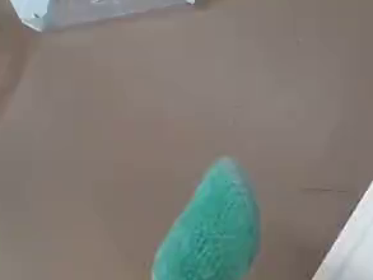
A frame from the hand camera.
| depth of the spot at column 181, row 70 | 22 inches |
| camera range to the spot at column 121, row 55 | 26 inches |
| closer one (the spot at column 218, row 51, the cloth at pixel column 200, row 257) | The cloth at pixel column 200, row 257 |
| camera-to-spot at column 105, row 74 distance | 26 inches |
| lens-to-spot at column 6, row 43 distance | 35 inches |
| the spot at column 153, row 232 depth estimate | 20 inches |
